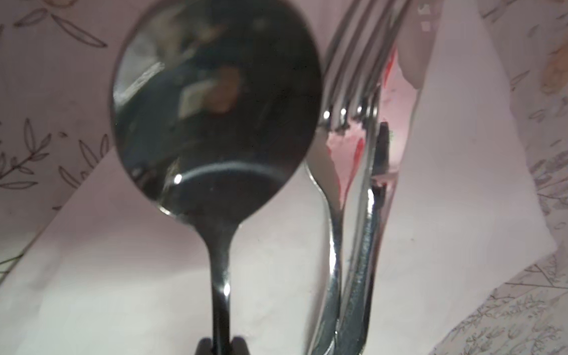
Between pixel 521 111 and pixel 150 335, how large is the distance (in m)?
0.156

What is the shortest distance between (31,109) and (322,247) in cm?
10.1

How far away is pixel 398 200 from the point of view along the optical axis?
0.136 metres

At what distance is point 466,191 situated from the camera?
0.488ft

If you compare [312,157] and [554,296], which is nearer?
[312,157]

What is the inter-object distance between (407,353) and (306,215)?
4.85 inches

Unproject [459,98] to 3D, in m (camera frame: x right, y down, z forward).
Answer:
(0.056, -0.025, 0.123)

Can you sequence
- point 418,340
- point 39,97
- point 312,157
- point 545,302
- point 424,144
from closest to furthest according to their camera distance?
point 39,97 < point 312,157 < point 424,144 < point 418,340 < point 545,302

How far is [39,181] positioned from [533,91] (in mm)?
166

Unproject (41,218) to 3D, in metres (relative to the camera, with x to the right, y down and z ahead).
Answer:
(-0.065, 0.010, 0.081)

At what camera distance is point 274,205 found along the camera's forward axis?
11.0cm

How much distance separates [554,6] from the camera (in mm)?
123

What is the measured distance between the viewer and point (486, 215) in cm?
16.1

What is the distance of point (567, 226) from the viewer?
0.668 feet

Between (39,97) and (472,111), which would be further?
(472,111)

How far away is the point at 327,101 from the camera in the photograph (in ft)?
0.330

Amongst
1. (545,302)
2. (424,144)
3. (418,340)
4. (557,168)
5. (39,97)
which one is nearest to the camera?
(39,97)

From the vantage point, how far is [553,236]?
20.3 centimetres

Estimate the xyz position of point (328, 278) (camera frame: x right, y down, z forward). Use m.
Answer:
(0.016, 0.037, 0.140)

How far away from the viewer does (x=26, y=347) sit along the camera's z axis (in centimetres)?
9.4

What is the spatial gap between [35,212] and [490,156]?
15.6cm

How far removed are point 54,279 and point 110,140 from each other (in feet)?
0.142

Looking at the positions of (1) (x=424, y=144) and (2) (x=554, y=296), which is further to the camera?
(2) (x=554, y=296)
